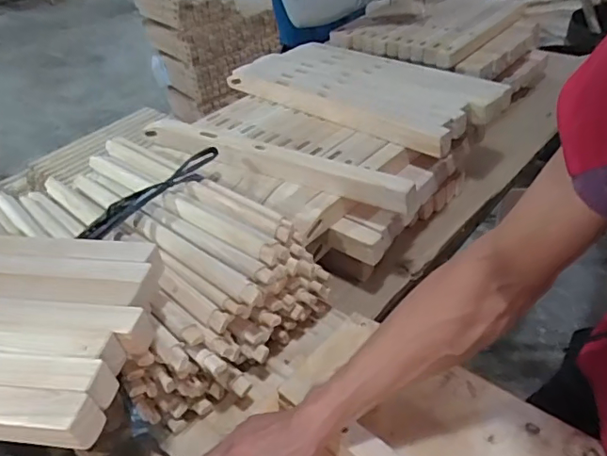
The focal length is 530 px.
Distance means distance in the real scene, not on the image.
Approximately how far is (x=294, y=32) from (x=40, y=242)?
0.849 metres

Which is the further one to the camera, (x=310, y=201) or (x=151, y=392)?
(x=310, y=201)

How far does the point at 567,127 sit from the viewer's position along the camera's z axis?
354 millimetres

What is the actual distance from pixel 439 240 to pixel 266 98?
17.63 inches

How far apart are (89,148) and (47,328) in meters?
1.524

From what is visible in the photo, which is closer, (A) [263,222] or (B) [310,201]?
(A) [263,222]

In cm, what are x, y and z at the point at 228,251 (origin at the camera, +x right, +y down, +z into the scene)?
(-10.0, 3.1, 69.7)

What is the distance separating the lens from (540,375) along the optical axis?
1598mm

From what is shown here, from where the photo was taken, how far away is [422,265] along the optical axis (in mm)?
896

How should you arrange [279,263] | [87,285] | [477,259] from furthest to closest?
1. [279,263]
2. [87,285]
3. [477,259]

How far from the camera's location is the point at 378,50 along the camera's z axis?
120.0cm

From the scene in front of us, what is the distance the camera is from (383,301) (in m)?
0.841

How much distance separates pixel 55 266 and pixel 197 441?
0.904 ft

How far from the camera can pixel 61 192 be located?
31.83 inches

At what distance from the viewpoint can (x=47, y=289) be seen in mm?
542

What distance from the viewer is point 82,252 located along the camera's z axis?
0.587 m

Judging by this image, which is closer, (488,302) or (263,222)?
(488,302)

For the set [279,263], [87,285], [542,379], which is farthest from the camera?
[542,379]

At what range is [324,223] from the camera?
0.798 m

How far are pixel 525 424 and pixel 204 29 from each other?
211.0cm

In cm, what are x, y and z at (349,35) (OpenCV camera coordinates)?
(11.1, -46.1, 126.1)

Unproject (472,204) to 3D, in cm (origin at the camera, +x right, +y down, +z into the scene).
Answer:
(32.9, -4.5, 102.0)

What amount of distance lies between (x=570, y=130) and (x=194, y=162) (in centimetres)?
59.1
